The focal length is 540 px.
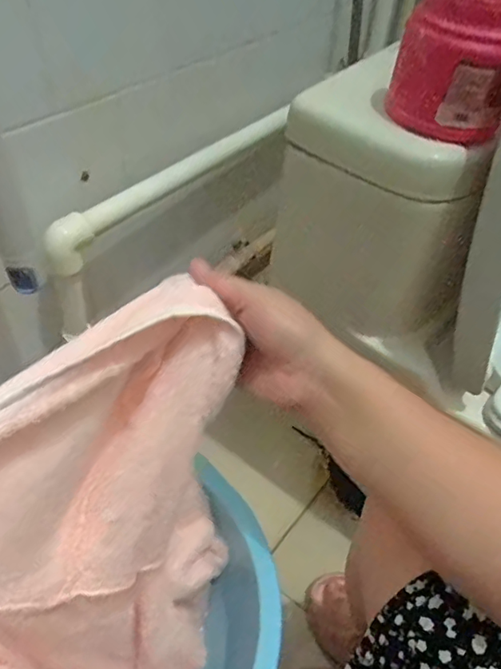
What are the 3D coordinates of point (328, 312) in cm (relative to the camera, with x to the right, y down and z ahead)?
(9.4, -2.5, 64.2)

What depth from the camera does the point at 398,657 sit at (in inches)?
14.87

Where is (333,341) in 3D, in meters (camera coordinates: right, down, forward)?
(0.055, 0.005, 0.352)

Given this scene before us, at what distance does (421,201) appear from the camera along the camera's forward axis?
0.478 meters

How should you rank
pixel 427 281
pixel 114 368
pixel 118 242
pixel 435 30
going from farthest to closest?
pixel 118 242
pixel 427 281
pixel 435 30
pixel 114 368

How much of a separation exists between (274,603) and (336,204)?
0.376 meters

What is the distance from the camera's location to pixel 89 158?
1.940ft

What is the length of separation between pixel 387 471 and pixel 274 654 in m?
0.211

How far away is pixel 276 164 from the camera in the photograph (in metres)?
0.550

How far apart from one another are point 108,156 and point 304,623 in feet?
2.288

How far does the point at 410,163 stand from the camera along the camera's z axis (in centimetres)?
47.1

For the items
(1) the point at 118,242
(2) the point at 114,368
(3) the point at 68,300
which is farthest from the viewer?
(1) the point at 118,242

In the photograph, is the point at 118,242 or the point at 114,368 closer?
the point at 114,368

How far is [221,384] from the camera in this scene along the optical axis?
366mm

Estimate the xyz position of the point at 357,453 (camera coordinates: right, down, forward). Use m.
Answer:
(0.071, 0.079, 0.350)

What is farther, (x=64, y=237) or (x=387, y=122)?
(x=64, y=237)

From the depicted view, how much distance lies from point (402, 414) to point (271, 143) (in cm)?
32.2

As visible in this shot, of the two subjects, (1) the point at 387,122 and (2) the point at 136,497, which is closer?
(2) the point at 136,497

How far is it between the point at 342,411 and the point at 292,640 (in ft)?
1.965

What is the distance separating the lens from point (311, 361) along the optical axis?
34.3 centimetres

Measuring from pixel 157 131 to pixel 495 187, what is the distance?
416mm

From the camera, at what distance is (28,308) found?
60.6 centimetres

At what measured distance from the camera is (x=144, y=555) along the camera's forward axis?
1.320 ft
